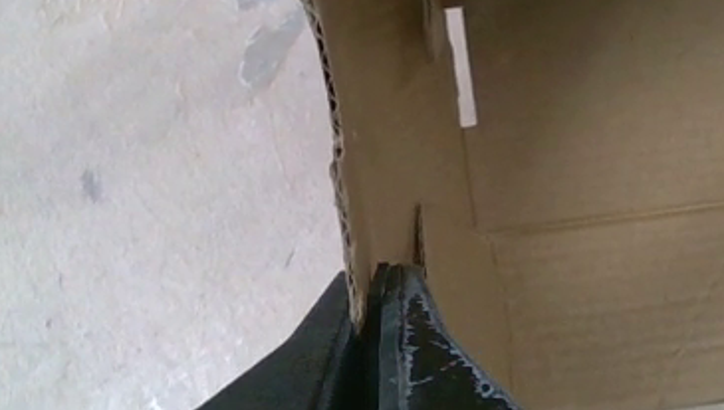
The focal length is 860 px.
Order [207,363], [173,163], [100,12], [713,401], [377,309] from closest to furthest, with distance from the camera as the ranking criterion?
[377,309], [713,401], [207,363], [173,163], [100,12]

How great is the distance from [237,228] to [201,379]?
40 millimetres

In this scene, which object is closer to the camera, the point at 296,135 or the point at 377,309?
the point at 377,309

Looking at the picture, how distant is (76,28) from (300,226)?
3.99 inches

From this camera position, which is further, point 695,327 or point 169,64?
point 169,64

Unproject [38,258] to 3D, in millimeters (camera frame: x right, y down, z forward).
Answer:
(-89, 14, 246)

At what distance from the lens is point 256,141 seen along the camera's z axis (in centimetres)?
24.5

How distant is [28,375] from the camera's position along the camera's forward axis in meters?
0.235

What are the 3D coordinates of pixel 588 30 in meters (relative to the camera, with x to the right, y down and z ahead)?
(0.057, -0.044, 0.210)

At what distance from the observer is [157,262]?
23.9cm

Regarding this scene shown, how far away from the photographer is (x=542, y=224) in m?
0.227

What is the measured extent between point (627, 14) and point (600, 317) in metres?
0.078

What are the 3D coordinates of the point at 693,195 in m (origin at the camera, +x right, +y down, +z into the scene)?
(0.088, -0.003, 0.222)

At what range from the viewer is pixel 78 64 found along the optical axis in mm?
265

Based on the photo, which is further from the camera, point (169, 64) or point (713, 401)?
point (169, 64)

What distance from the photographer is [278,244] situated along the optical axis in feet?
0.767

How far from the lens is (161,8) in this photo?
26.7cm

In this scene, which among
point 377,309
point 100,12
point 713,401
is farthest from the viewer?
point 100,12

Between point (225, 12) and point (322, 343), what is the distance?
172 millimetres

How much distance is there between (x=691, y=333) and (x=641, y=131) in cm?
5.3

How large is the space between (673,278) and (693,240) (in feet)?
0.038

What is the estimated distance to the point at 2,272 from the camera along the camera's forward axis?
0.246m

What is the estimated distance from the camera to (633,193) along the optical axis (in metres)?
0.224
